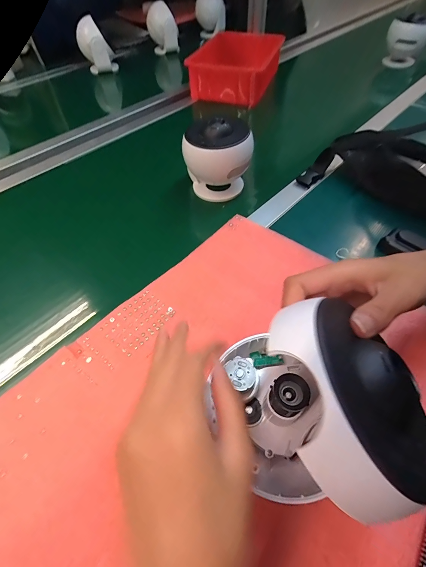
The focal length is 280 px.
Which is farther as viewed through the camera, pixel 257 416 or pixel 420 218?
pixel 420 218

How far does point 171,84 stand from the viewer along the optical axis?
3.697 ft

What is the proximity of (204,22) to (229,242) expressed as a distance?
1.30m

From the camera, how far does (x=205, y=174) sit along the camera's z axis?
46.4 cm

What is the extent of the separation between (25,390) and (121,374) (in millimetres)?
100

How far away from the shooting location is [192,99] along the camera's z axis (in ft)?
2.60

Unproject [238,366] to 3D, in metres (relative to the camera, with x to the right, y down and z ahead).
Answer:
(0.019, 0.063, 0.210)

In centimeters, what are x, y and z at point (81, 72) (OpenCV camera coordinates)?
(-49.1, -78.8, 104.2)

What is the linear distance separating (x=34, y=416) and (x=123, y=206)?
0.50 m

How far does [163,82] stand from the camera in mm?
1137

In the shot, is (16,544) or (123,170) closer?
(16,544)

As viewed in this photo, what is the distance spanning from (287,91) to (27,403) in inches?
55.57

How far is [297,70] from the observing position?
1.12 metres

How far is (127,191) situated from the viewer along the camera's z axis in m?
0.68

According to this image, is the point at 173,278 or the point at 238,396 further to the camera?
the point at 173,278

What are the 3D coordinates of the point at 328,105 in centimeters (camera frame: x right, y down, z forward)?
(46.8, -72.4, 113.5)

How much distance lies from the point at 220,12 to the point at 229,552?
1.57 meters

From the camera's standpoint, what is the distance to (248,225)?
1.443 ft

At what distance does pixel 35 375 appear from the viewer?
30.7cm

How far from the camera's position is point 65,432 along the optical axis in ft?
0.91

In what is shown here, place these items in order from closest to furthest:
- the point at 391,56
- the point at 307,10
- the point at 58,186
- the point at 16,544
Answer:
the point at 16,544, the point at 58,186, the point at 391,56, the point at 307,10

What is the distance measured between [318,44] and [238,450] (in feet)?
4.31

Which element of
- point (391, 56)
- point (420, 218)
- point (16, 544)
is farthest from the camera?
point (391, 56)
